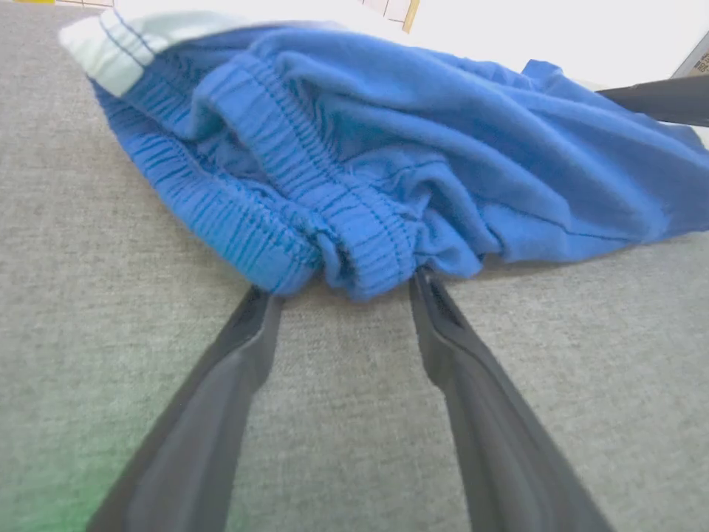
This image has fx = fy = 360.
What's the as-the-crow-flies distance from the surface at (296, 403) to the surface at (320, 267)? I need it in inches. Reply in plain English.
Estimated: 1.4 inches.
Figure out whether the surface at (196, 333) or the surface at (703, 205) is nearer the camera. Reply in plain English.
That's the surface at (196, 333).
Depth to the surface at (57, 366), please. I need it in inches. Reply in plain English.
3.1 inches or so.
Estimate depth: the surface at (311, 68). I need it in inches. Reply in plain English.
Approximately 3.5 inches.
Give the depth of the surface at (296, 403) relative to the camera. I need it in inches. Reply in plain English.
It's 3.6 inches away.
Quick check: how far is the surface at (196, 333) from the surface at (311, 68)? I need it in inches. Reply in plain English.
Around 2.9 inches, point to point.
